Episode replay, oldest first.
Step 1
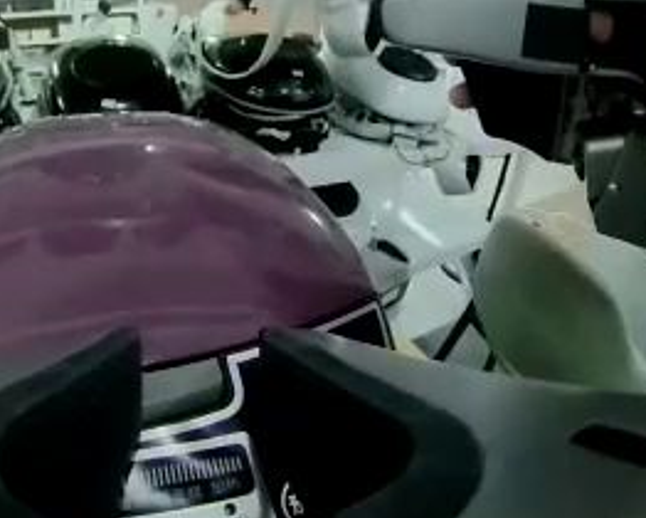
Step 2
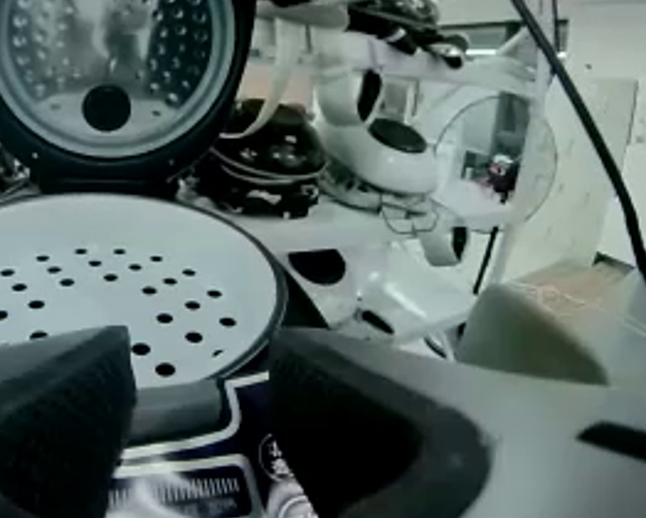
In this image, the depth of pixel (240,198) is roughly 83 cm.
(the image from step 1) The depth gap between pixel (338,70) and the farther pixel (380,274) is 31 cm.
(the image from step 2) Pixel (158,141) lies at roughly 32 cm from the camera.
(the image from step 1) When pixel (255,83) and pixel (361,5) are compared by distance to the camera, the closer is pixel (361,5).
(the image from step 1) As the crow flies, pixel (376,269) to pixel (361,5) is 82 cm.
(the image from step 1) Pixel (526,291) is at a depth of 62 cm.
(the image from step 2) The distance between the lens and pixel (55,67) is 24 cm.
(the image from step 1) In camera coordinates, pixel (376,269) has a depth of 127 cm.
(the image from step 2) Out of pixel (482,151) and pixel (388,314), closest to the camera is pixel (388,314).
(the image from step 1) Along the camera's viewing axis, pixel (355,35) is 62 cm out.
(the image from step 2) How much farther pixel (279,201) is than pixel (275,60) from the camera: 22 cm.
